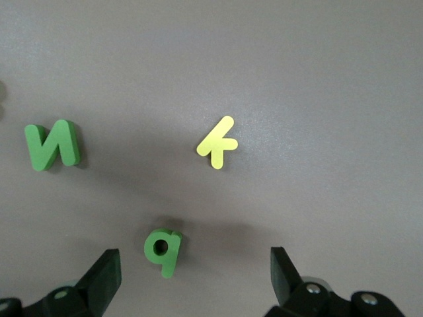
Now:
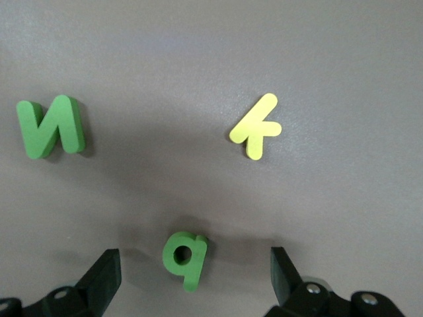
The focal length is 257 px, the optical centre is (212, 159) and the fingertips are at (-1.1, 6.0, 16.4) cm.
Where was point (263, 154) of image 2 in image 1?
[224, 164]
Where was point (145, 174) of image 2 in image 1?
[129, 182]
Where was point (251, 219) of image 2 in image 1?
[217, 216]
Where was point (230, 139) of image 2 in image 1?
[197, 153]
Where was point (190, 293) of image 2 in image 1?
[167, 278]
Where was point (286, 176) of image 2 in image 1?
[244, 181]
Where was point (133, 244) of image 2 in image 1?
[120, 239]
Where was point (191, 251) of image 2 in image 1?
[167, 244]
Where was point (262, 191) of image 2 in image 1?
[225, 194]
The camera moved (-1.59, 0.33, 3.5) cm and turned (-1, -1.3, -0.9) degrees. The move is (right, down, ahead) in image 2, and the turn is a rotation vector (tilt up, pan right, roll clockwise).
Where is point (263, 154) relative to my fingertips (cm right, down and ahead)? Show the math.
Match in image 1: (224, 164)
Lens distortion: small
With the camera's turn undone = (224, 164) rotated by (1, 1.3, 0.9) degrees = (230, 160)
Shift in x = 230 - 263 = -33 px
Pixels from centre = 230 - 212 = 18 px
Depth = (focal length * move right - pixels from centre * move ahead) / shift = (257 * (-1.59) - 18 * 3.5) / (-33) = (-408.63 - 63) / (-33) = -471.63 / (-33) = 14.3 cm
Right of the camera = (x - centre x) * depth / focal length = (263 - 212) * 14.3 / 257 = 2.8 cm
Down from the camera = (y - centre y) * depth / focal length = (154 - 159) * 14.3 / 257 = -0.3 cm
Offset = (right, down, depth) - fingertips = (2.8, -0.3, 14.3) - (-1.1, 6.0, 16.4) = (3.9, -6.3, -2.1) cm
Between the fingers? no
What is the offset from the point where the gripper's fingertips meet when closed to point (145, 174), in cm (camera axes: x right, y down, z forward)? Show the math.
Match in image 1: (129, 182)
Lens distortion: small
With the camera's turn undone = (129, 182) rotated by (1, 1.3, 0.9) degrees = (135, 176)
Shift in x = 135 - 145 = -10 px
Pixels from centre = 135 - 212 = -77 px
Depth = (focal length * move right - pixels from centre * move ahead) / shift = (257 * (-1.59) - (-77) * 3.5) / (-10) = (-408.63 - (-269.5)) / (-10) = -139.13 / (-10) = 13.9 cm
Right of the camera = (x - centre x) * depth / focal length = (145 - 212) * 13.9 / 257 = -3.6 cm
Down from the camera = (y - centre y) * depth / focal length = (174 - 159) * 13.9 / 257 = 0.8 cm
Offset = (right, down, depth) - fingertips = (-3.6, 0.8, 13.9) - (-1.1, 6.0, 16.4) = (-2.5, -5.2, -2.5) cm
Between the fingers? no
